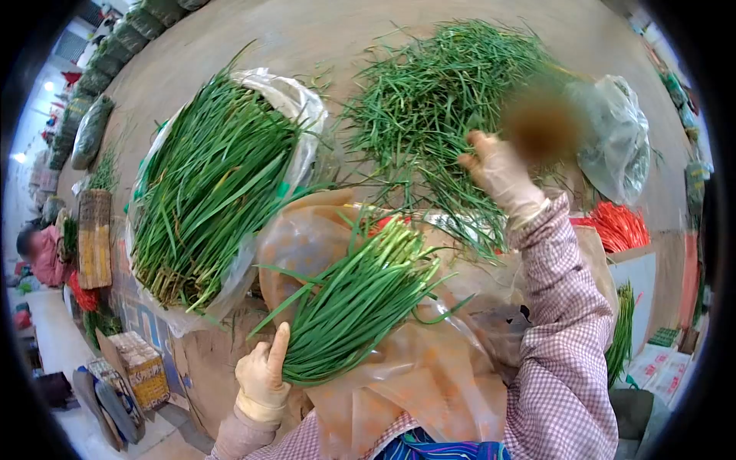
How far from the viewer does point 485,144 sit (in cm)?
28.0

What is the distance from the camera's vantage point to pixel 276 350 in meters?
0.257

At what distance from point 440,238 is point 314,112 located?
458 mm

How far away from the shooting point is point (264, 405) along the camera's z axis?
0.239 m

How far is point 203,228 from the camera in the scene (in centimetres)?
32.9

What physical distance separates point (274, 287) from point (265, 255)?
4.1 cm

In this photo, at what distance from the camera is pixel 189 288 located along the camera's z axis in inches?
14.12

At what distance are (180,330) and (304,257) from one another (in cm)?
35.4

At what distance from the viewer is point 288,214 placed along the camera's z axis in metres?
0.292

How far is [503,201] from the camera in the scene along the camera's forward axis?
256 mm

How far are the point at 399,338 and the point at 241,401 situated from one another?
26.0cm

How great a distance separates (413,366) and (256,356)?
0.690ft

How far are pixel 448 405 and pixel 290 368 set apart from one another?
20.2cm

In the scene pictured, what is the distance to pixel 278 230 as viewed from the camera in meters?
0.280

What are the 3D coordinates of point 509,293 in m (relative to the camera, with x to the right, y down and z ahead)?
(0.326, 0.133, 0.429)

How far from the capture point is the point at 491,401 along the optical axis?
6.55 inches

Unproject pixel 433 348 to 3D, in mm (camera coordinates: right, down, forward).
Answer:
(79, 128, 228)

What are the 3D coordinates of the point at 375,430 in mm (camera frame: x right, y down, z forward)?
(13, 185, 161)
